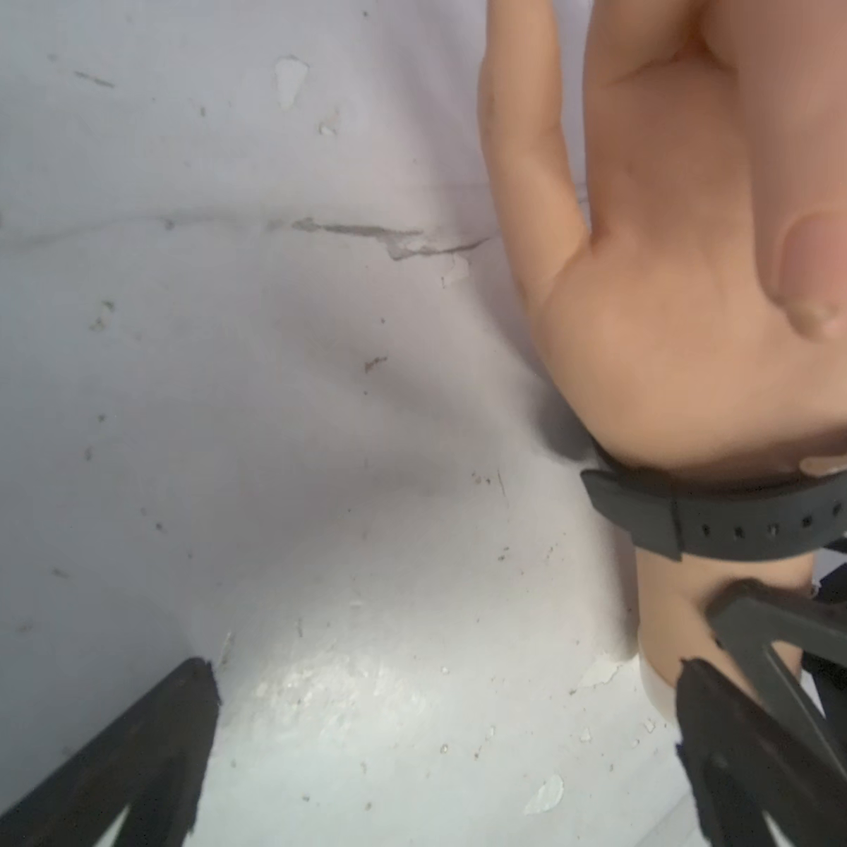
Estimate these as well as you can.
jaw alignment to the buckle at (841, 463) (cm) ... right 8.8 / up 3.1
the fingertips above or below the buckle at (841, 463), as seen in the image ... below
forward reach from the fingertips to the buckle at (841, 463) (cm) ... 2.9
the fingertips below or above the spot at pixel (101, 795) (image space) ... above
